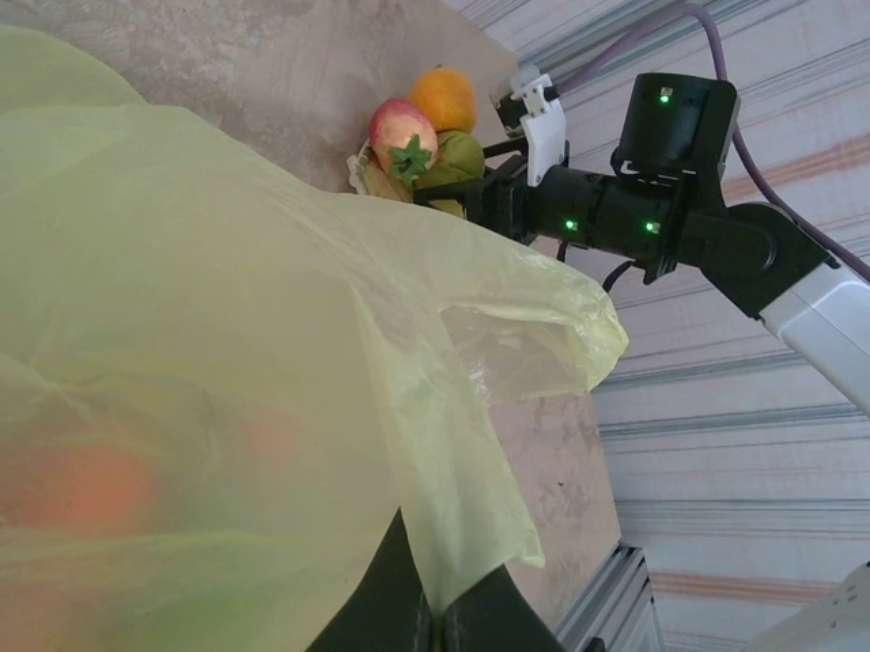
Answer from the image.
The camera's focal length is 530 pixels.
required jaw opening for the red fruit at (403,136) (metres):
0.060
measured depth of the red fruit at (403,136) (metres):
0.403
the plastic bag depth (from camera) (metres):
0.302
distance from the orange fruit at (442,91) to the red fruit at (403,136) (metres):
0.085
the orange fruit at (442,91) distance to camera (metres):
0.457
